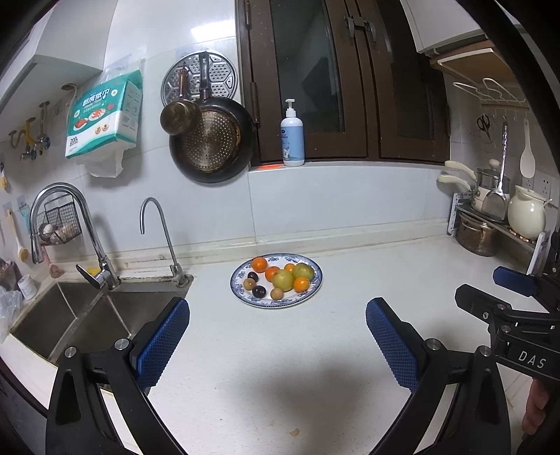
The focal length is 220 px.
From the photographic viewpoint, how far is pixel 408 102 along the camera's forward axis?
0.534m

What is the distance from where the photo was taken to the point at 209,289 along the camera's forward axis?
1.650 ft

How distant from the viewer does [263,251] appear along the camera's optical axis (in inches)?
24.63

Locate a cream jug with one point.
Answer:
[527,217]

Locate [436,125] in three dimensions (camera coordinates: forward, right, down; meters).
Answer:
(0.560, 0.597, -0.421)

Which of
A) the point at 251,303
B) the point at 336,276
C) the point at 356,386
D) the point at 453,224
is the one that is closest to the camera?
the point at 356,386

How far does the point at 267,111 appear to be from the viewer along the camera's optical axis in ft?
1.770

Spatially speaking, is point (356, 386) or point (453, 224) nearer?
point (356, 386)

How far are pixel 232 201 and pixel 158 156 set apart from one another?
0.252 metres

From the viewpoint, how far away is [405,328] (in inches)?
2.93

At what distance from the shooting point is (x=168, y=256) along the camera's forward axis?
2.006ft

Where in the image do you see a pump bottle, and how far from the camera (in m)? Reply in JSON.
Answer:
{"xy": [292, 137], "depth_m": 0.519}

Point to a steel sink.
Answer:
(70, 315)

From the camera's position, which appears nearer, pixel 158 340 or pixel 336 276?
pixel 158 340

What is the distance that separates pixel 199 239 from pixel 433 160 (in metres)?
0.873

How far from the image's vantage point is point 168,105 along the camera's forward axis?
37.0 centimetres

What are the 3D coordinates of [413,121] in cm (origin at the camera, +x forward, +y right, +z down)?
(56.3, 47.8, -40.8)

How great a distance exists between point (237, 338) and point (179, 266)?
289mm

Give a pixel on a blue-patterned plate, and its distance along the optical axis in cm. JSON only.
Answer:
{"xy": [314, 287], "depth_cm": 46.6}

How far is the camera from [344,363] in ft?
0.943

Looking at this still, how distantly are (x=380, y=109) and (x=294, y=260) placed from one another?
55.4cm
